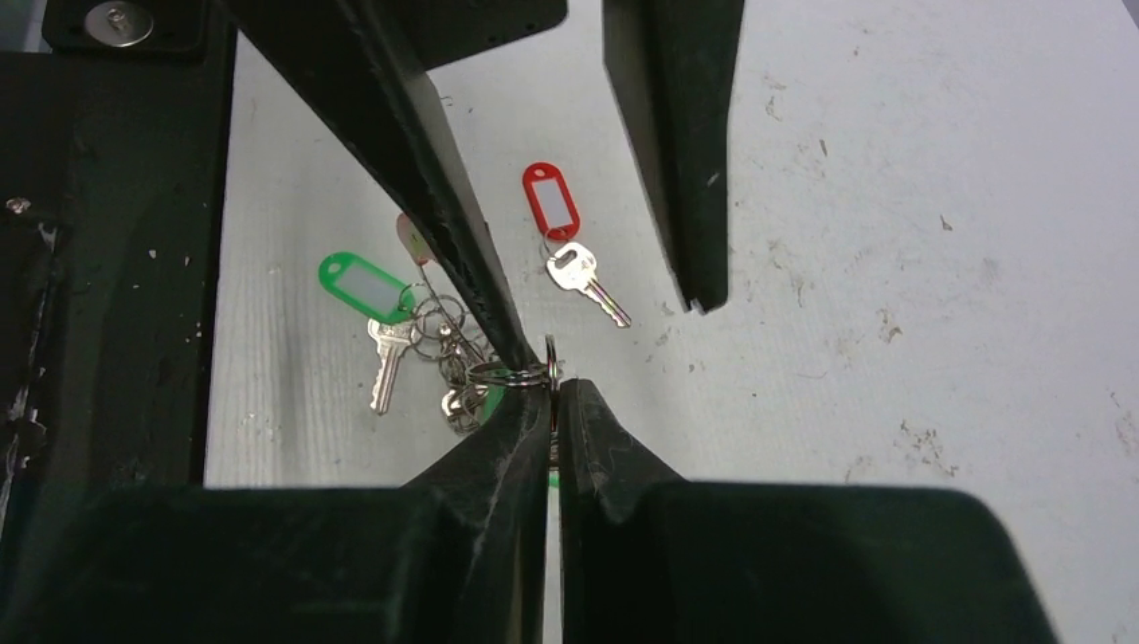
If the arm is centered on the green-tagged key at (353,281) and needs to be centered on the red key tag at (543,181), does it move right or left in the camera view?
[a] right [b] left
[a]
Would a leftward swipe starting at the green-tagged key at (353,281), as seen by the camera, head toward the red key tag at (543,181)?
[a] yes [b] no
[b]
